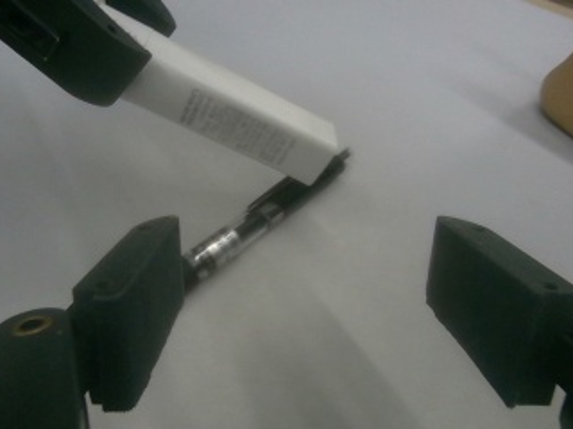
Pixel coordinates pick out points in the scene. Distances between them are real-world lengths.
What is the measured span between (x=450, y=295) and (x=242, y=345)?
0.07 meters

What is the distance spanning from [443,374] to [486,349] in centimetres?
5.7

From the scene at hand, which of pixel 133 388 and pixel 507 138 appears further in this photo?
pixel 507 138

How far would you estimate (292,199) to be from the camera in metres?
0.17

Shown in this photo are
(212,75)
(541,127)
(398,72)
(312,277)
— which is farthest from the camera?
(398,72)

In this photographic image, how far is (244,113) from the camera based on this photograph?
4.91 inches

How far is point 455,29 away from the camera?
31.3 centimetres

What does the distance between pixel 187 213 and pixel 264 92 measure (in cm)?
6.2

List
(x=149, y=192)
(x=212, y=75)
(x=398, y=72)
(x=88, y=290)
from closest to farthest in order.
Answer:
(x=88, y=290) → (x=212, y=75) → (x=149, y=192) → (x=398, y=72)

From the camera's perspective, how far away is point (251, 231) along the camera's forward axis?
15.1cm

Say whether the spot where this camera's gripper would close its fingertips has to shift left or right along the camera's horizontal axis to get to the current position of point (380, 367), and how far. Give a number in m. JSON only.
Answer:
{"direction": "right", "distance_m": 0.026}

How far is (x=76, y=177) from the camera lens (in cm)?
17.2

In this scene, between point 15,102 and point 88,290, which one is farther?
point 15,102

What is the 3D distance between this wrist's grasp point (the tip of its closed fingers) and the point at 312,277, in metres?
0.04

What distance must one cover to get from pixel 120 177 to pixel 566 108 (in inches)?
9.28

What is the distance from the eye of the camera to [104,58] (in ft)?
0.33

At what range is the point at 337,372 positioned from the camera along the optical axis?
12.6 centimetres

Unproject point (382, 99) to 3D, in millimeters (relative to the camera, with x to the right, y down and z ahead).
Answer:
(57, -69, 235)

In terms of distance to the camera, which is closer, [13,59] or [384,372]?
[384,372]

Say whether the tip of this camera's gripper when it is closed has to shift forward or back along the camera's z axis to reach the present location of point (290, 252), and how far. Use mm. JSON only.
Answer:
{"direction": "forward", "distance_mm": 43}

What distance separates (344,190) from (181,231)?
0.08 metres

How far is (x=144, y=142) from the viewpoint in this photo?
19.2 cm

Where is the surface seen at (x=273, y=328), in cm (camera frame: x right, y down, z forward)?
(-0.5, 3.9, 13.4)

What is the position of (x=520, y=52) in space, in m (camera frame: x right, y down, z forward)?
(0.173, -0.120, 0.293)

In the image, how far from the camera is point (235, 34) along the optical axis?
27.6 cm

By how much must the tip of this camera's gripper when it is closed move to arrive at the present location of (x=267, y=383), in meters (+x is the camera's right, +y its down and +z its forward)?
(-0.010, 0.047, 0.009)

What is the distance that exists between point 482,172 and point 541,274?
14.0 cm
